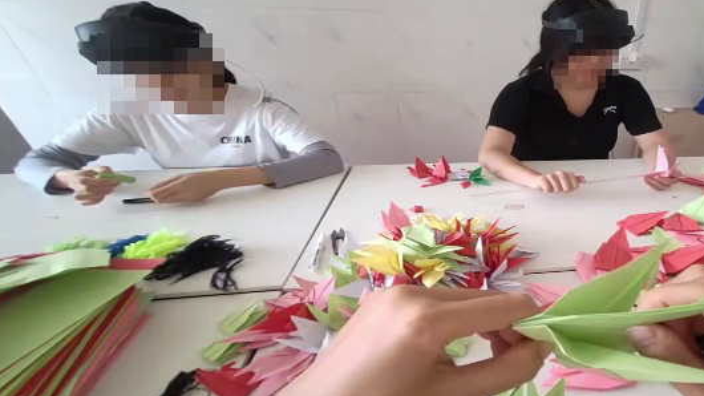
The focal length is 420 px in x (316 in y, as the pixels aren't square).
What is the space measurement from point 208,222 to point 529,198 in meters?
0.619

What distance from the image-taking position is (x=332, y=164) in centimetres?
116.8

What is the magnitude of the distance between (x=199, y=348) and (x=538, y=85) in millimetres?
1049

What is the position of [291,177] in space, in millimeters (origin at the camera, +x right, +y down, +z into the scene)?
(-121, -64, 1108)

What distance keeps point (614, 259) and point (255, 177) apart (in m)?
0.822

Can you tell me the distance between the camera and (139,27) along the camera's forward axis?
3.693ft

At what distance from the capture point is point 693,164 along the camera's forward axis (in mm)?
880

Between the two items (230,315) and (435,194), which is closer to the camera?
(230,315)

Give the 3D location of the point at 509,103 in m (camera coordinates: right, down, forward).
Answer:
(0.420, -0.358, 1.124)

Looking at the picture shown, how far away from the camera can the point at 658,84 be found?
1.762 meters

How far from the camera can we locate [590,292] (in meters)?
0.172

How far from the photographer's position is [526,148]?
1186mm

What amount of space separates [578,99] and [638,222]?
0.609 m

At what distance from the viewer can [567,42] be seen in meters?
0.856

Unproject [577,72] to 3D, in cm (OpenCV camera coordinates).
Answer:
(56.9, -45.3, 100.1)

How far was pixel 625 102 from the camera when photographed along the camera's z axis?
1.062m

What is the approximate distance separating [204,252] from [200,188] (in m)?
0.329

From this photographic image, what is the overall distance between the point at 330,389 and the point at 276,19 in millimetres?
1910

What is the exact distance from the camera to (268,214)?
0.964 m
